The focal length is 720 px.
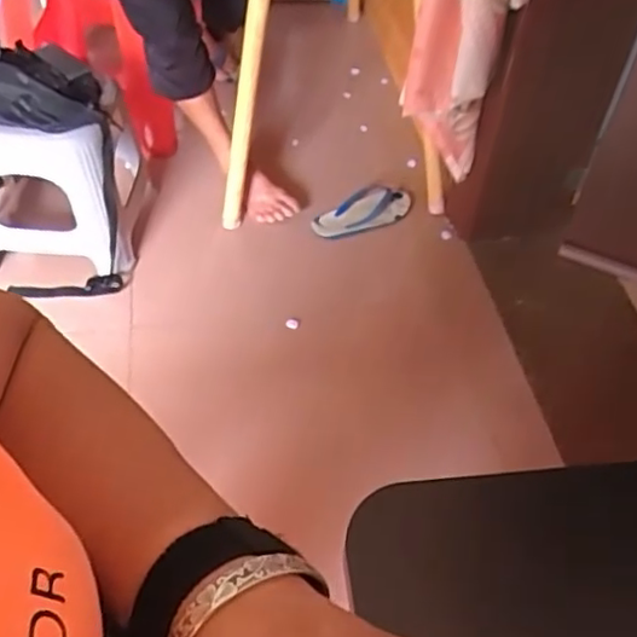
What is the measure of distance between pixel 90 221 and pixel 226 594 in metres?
1.205

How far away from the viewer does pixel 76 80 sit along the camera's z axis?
1.241m

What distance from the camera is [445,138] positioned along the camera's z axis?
145.5 cm

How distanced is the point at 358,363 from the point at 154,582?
4.059 feet

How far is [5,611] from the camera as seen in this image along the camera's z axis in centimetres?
17.4

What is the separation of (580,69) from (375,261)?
21.29 inches

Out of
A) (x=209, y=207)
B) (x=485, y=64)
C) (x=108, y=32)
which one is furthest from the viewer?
(x=108, y=32)

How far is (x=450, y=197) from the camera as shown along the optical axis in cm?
154.8

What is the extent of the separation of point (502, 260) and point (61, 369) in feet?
4.249

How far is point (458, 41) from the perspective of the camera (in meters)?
1.113

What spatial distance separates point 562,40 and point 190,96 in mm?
694

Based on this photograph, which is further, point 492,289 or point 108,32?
point 108,32

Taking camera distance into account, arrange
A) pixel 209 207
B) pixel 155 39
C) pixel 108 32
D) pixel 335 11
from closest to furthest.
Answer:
pixel 155 39 → pixel 209 207 → pixel 108 32 → pixel 335 11

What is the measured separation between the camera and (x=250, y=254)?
1.554 m

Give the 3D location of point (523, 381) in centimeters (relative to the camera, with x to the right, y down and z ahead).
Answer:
(39.1, 11.9, 136.8)

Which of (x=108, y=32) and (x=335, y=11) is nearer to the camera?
(x=108, y=32)

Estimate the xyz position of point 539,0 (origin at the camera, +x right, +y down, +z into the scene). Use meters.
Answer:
(0.354, -0.509, 1.127)

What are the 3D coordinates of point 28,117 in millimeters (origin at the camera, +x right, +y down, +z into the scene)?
(-491, -340, 1198)

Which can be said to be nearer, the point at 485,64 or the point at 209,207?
the point at 485,64

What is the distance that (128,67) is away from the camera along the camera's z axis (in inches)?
63.90

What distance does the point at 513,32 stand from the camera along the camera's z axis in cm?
116.7

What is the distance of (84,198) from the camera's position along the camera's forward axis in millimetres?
1289

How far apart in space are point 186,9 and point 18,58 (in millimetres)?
305
